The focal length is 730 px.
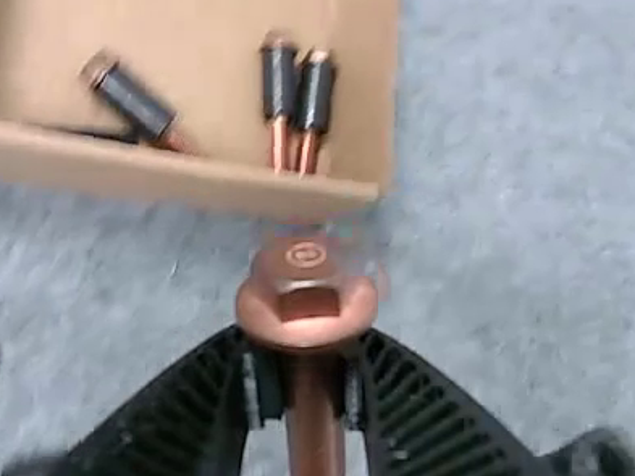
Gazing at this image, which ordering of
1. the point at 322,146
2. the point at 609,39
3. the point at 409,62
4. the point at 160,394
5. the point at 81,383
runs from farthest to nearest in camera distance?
the point at 609,39 → the point at 409,62 → the point at 322,146 → the point at 81,383 → the point at 160,394

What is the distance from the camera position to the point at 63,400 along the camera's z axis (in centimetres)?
32.3

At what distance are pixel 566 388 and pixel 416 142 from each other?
17.1 centimetres

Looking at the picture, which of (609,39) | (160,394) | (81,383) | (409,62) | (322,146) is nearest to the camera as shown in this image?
(160,394)

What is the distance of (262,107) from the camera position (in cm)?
39.1

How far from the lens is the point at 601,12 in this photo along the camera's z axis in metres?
0.532

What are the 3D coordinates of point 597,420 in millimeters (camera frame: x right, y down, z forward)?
(168, 109, 441)

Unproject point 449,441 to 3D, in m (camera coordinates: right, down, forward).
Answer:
(0.017, 0.027, 0.097)

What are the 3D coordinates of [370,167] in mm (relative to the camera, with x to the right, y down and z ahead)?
(25, -34, 347)

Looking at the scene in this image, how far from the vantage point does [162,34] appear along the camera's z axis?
38.2 centimetres

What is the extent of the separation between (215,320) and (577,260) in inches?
9.51

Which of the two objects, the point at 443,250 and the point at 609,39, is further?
the point at 609,39

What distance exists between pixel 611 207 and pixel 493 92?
0.112 metres

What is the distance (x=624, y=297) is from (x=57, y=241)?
0.346 meters

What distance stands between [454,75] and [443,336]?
16.8 centimetres

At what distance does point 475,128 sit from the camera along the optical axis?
1.503 ft

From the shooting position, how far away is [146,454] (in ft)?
0.318

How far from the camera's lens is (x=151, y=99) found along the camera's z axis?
0.354m

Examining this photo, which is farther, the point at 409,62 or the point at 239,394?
the point at 409,62

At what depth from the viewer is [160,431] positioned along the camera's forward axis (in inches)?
3.98

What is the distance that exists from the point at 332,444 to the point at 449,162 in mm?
330

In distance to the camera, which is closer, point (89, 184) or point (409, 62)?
point (89, 184)

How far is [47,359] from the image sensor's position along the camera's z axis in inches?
12.75
